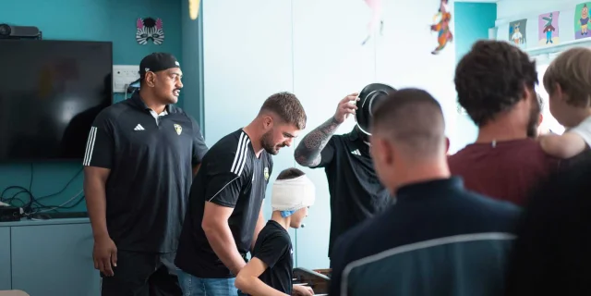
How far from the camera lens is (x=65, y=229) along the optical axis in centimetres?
375

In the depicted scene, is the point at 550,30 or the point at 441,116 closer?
the point at 441,116

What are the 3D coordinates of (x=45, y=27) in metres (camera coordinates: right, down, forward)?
(-1.56, -0.75, 4.19)

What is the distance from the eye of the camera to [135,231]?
309cm

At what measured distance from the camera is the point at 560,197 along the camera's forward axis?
381 mm

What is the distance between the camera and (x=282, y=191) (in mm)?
2383

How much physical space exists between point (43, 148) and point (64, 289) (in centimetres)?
88

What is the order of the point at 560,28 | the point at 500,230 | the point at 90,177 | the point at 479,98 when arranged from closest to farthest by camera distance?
the point at 500,230
the point at 479,98
the point at 90,177
the point at 560,28

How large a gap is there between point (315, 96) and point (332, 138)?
861mm

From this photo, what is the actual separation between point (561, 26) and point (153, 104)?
10.1 feet

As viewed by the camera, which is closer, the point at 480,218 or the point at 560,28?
the point at 480,218

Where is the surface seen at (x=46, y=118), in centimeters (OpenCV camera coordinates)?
(-151, -18, 407)

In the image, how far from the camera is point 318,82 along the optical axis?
3.87m

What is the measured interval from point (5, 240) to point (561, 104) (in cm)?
309

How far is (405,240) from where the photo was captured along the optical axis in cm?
103

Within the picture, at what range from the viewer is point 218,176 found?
246 centimetres

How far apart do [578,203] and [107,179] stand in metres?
2.88

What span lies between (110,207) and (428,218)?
7.60ft

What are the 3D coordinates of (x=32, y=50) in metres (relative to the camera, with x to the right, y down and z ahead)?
(-1.58, -0.58, 4.03)

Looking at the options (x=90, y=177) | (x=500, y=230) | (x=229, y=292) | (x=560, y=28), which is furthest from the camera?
(x=560, y=28)

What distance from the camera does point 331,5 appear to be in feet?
12.7

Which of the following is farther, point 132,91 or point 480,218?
point 132,91

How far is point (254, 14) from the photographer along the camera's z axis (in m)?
3.74
